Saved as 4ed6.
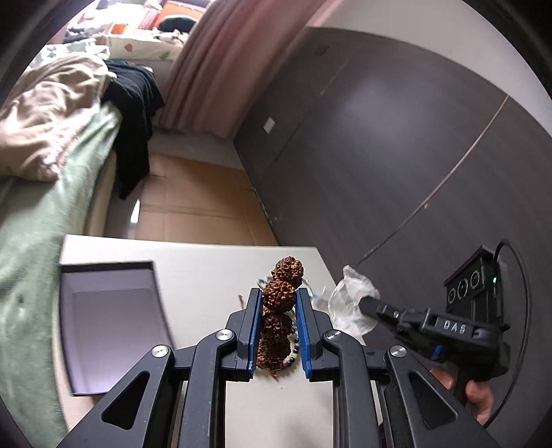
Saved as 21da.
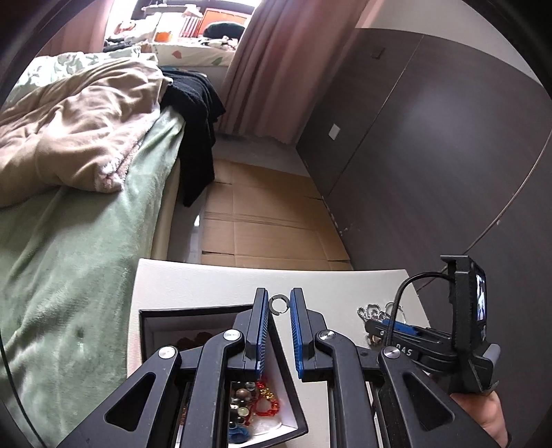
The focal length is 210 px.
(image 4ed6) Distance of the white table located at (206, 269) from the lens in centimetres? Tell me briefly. Somewhere near 27.2 centimetres.
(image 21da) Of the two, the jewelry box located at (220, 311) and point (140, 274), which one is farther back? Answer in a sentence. Point (140, 274) sits farther back.
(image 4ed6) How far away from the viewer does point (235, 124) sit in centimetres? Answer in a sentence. I'd estimate 145.0 centimetres.
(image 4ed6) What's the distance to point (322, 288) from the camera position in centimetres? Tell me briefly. Roughly 36.3 centimetres.
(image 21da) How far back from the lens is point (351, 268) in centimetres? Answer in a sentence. That's 96.3 centimetres.
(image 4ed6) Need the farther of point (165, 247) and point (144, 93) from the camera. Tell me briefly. Point (144, 93), by depth.
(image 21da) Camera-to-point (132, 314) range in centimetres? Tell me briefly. Somewhere near 16.2 centimetres.
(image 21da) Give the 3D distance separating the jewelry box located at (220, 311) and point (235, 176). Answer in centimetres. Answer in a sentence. I get 105.9 centimetres.
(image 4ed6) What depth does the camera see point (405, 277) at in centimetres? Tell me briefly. 57.7 centimetres or so.
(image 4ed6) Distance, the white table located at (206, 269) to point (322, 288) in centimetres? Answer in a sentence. The distance is about 20.1 centimetres.
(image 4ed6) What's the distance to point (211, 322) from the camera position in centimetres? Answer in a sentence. Point (211, 322) sits about 22.8 centimetres away.
